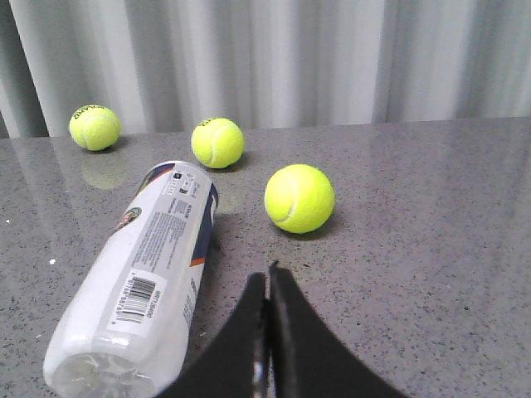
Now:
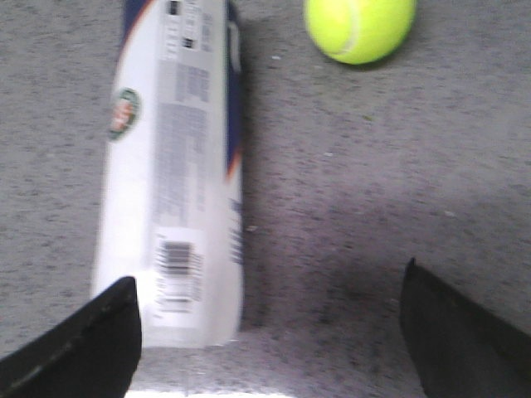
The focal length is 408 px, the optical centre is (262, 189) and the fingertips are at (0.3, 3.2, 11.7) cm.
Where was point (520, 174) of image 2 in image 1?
[424, 300]
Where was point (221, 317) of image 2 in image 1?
[165, 347]
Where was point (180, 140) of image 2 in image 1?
[162, 229]
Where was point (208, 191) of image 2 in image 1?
[175, 260]
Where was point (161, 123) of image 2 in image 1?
[152, 220]
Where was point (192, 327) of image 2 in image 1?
[139, 335]
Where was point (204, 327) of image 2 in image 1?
[149, 344]
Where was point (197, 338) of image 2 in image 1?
[140, 348]
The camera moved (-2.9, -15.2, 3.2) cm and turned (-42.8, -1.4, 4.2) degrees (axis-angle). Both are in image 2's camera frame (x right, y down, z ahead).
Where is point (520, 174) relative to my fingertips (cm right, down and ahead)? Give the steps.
Same point in image 1: (424, 300)
Lens distortion: small
With the camera's turn undone = (424, 300) rotated by (42.8, 1.4, -4.2) degrees = (449, -40)
Shift in y = -40 - 174 = -214 px
Pixels from centre = -40 - 189 = -229 px
Depth = (focal length × move down - pixels from centre × move ahead) / shift = (408 × (-15.2) - (-229) × 3.2) / (-214) = (-6201.6 - (-732.8)) / (-214) = -5468.8 / (-214) = 25.6 cm
Right of the camera ≈ 16.0 cm
Down from the camera ≈ -0.9 cm
Offset = (right, down, depth) - fingertips = (16.0, -0.9, 25.6) - (0.3, 3.2, 11.7) = (15.7, -4.1, 13.9) cm
If I closed now, would that point be between the fingertips? no
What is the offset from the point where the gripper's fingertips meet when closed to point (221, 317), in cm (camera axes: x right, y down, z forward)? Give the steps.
Same point in image 1: (165, 347)
Lens distortion: small
With the camera's turn undone = (165, 347) rotated by (42.8, 1.4, -4.2) degrees = (176, 34)
Shift in y = 34 - 317 = -283 px
Pixels from centre = 34 - 189 = -155 px
Depth = (focal length × move down - pixels from centre × move ahead) / shift = (408 × (-15.2) - (-155) × 3.2) / (-283) = (-6201.6 - (-496)) / (-283) = -5705.6 / (-283) = 20.2 cm
Right of the camera = (x - centre x) × depth / focal length = (221 - 262) × 20.2 / 408 = -2.0 cm
Down from the camera = (y - centre y) × depth / focal length = (317 - 189) × 20.2 / 408 = 6.3 cm
Offset = (right, down, depth) - fingertips = (-2.0, 6.3, 20.2) - (0.3, 3.2, 11.7) = (-2.3, 3.1, 8.5) cm
If I closed now, would that point be between the fingertips? no
